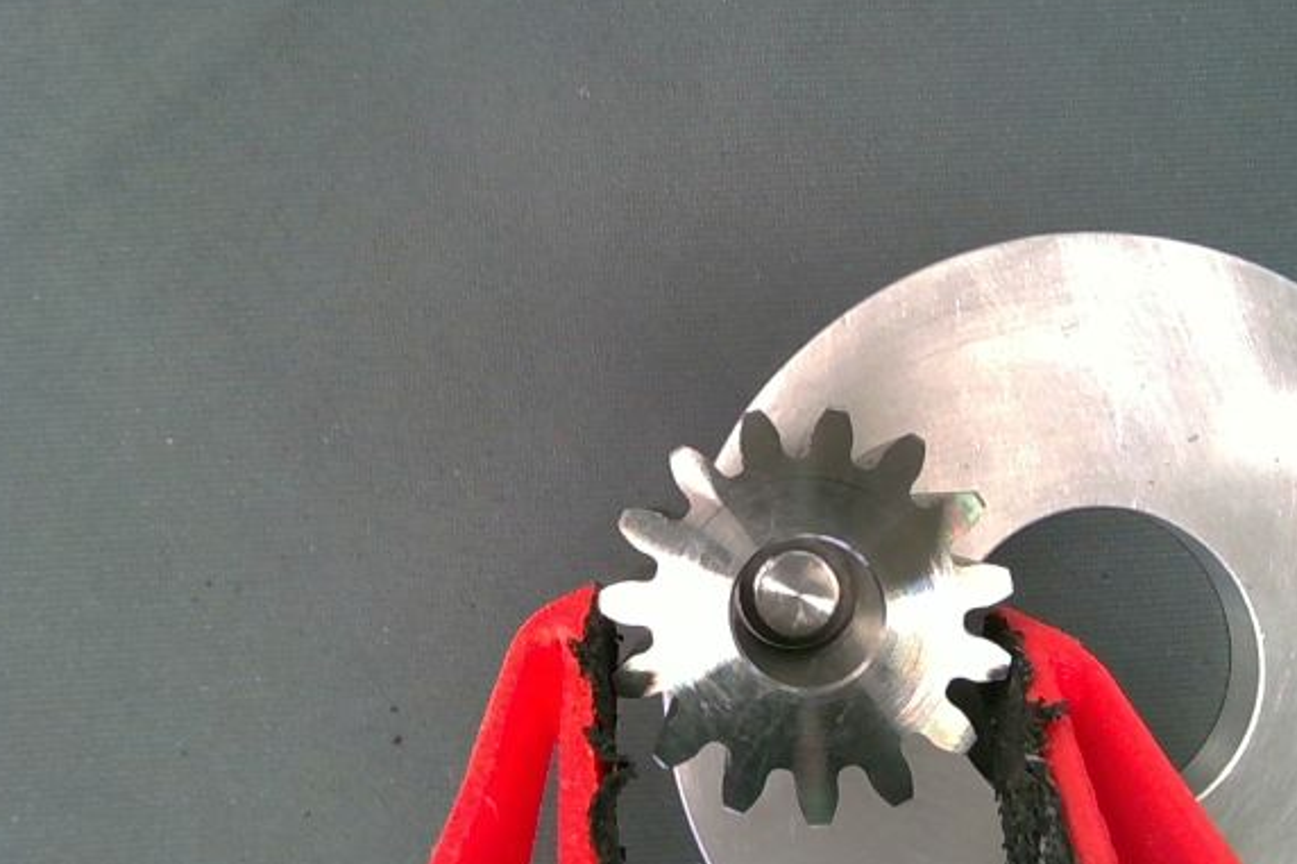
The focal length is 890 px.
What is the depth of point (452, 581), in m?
0.141
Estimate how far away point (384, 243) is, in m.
0.142
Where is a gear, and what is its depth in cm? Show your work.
Location: (806, 602)
Opposite edges: (738, 473), (906, 799)
Size in pixels = √((906 − 738)² + (799 − 473)²) = 367 px
Real size ≈ 3.6 cm
Depth = focal length × real size / size in pixels = 890 × 3.6 / 367 = 8.7 cm
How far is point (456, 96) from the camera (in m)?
0.143
